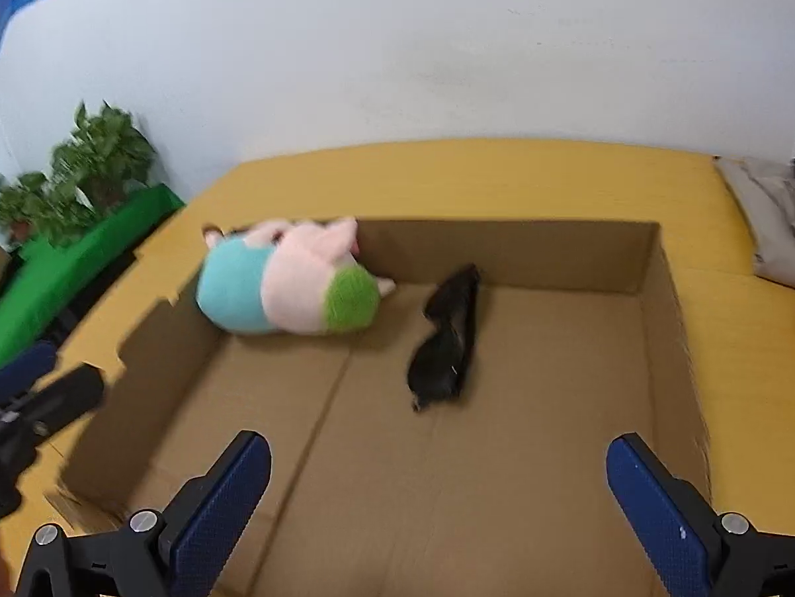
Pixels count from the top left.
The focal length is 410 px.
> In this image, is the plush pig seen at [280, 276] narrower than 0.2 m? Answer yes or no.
yes
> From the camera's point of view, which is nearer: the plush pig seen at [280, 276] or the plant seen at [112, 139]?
the plush pig
